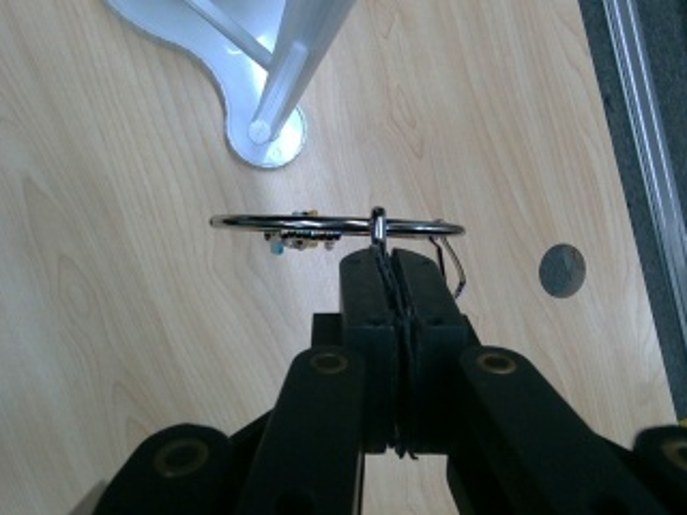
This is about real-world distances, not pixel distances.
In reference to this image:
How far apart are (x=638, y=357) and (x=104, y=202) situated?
0.493 metres

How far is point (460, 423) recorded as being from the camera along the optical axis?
0.074 meters

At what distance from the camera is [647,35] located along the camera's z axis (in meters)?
1.139

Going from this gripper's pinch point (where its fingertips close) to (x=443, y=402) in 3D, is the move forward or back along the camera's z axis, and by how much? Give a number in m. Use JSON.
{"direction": "back", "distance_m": 0.033}

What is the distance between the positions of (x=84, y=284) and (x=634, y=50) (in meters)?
1.296

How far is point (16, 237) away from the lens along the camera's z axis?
12.30 inches

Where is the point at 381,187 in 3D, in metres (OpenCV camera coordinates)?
(0.030, -0.056, 0.376)

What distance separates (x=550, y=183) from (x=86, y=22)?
15.21 inches

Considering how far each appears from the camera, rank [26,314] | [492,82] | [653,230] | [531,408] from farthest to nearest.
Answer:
[653,230], [492,82], [26,314], [531,408]

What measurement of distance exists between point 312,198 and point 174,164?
0.103m

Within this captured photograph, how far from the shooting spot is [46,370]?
32.0cm

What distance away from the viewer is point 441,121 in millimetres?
387

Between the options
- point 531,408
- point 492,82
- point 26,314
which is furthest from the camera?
point 492,82

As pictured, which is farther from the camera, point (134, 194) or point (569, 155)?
point (569, 155)

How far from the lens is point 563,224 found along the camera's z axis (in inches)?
16.60

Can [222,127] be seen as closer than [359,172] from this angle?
Yes

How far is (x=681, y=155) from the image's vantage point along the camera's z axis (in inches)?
46.81

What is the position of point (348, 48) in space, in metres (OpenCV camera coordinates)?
(0.004, -0.164, 0.364)

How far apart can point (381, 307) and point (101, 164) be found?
306 mm

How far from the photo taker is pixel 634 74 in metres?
1.124

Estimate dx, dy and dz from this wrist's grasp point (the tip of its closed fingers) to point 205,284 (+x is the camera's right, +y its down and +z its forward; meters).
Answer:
(-0.111, 0.013, 0.232)

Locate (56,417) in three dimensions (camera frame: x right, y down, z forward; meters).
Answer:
(-0.200, 0.112, 0.323)

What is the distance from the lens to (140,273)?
333 mm

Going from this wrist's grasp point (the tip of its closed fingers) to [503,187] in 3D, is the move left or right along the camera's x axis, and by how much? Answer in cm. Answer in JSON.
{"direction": "right", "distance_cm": 13.0}

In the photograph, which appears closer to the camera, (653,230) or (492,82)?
(492,82)

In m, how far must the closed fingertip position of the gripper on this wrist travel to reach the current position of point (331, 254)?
0.257

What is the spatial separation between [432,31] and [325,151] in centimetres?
13.6
